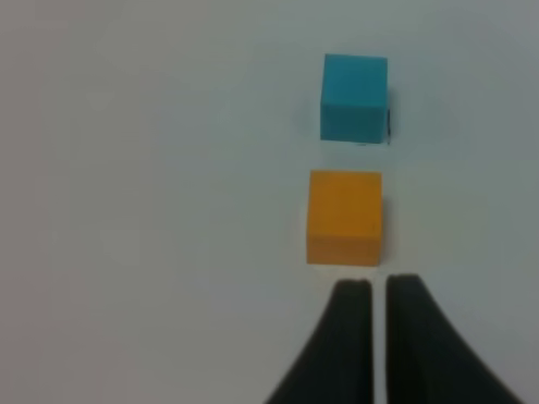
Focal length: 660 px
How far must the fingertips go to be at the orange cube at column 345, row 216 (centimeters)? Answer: Roughly 23.7 cm.
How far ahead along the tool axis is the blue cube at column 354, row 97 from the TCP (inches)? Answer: Approx. 11.2 in.
